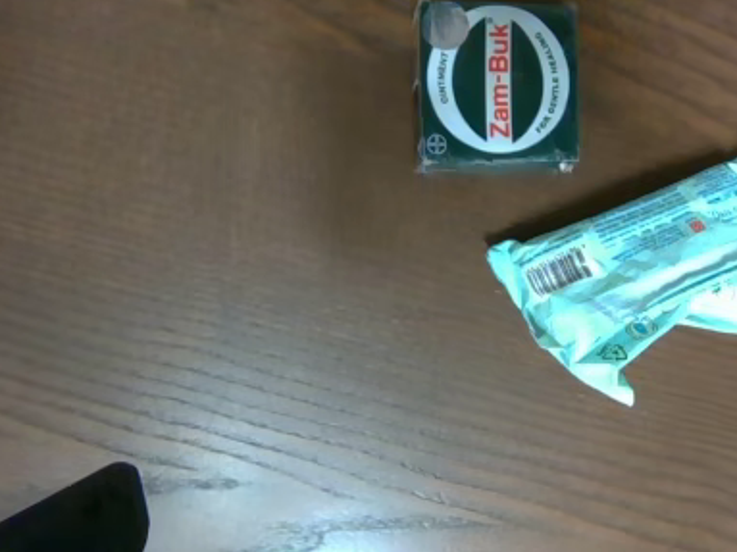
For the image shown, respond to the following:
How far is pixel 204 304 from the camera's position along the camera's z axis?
0.260m

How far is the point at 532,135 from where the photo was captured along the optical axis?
235 mm

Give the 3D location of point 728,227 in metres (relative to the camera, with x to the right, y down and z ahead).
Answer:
(0.140, -0.019, 0.228)

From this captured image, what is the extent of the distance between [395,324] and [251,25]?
0.133 m

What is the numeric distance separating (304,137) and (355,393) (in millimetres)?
107

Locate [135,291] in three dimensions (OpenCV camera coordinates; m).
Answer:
(-0.091, 0.006, 0.259)

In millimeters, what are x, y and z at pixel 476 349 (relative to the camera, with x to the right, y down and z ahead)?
(46, 31, 261)

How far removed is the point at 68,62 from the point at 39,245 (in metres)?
0.072

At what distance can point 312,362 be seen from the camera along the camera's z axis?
0.261m

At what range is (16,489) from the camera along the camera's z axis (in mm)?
260

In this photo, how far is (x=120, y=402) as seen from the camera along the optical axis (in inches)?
10.24

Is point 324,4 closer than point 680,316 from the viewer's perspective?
No

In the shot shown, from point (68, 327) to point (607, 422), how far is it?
0.738 feet

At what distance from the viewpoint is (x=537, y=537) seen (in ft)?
0.865

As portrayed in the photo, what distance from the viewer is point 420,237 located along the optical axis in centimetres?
26.0

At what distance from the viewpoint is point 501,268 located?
0.823ft

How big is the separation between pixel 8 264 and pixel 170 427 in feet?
0.289

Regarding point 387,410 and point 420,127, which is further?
point 387,410

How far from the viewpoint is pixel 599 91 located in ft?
0.851

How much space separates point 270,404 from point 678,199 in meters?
0.184

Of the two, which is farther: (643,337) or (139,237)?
(139,237)
